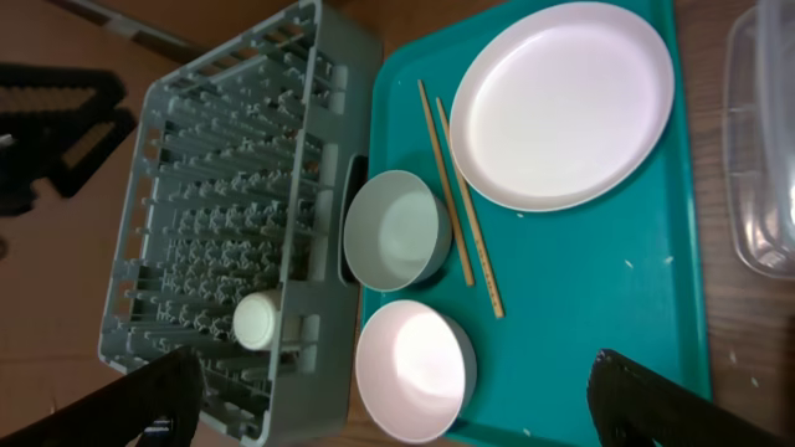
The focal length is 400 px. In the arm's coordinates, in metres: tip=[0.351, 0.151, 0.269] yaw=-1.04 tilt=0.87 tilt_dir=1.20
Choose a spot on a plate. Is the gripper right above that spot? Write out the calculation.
Plate: at (564, 94)
Going straight down, the gripper lands at: (605, 329)
Error right in the picture ≈ -0.012 m
Error up in the picture ≈ 0.201 m
Picture right, in the arm's axes = (cos(yaw), sin(yaw)) = (cos(-1.04), sin(-1.04)) = (0.506, -0.862)
Picture up, in the arm's axes = (-sin(yaw), cos(yaw)) = (0.862, 0.506)
Move = error right × picture right + error up × picture up = -0.012 × (0.506, -0.862) + 0.201 × (0.862, 0.506) = (0.167, 0.112) m
Goal = tip + move = (0.351, 0.151) + (0.167, 0.112) = (0.518, 0.263) m
Distance to move = √(0.167² + 0.112²) = 0.201 m
Lined up (within 0.02 m)? 0.201 ≥ 0.02, so no
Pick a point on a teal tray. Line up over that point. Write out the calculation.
Teal tray: at (598, 268)
Going straight down, the gripper lands at: (605, 329)
Error right in the picture ≈ 0.000 m
Error up in the picture ≈ 0.047 m
Picture right, in the arm's axes = (cos(yaw), sin(yaw)) = (cos(-1.04), sin(-1.04)) = (0.506, -0.862)
Picture up, in the arm's axes = (-sin(yaw), cos(yaw)) = (0.862, 0.506)
Move = error right × picture right + error up × picture up = 0.000 × (0.506, -0.862) + 0.047 × (0.862, 0.506) = (0.041, 0.024) m
Goal = tip + move = (0.351, 0.151) + (0.041, 0.024) = (0.392, 0.175) m
Distance to move = √(0.041² + 0.024²) = 0.048 m
Already lined up (within 0.02 m)? 0.048 ≥ 0.02, so no
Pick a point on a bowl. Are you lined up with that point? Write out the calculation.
Bowl: at (415, 354)
Going straight down, the gripper lands at: (605, 329)
Error right in the picture ≈ -0.176 m
Error up in the picture ≈ -0.029 m
Picture right, in the arm's axes = (cos(yaw), sin(yaw)) = (cos(-1.04), sin(-1.04)) = (0.506, -0.862)
Picture up, in the arm's axes = (-sin(yaw), cos(yaw)) = (0.862, 0.506)
Move = error right × picture right + error up × picture up = -0.176 × (0.506, -0.862) + (-0.029) × (0.862, 0.506) = (-0.114, 0.137) m
Goal = tip + move = (0.351, 0.151) + (-0.114, 0.137) = (0.237, 0.288) m
Distance to move = √((-0.114)² + 0.137²) = 0.178 m
Lined up (within 0.02 m)? 0.178 ≥ 0.02, so no
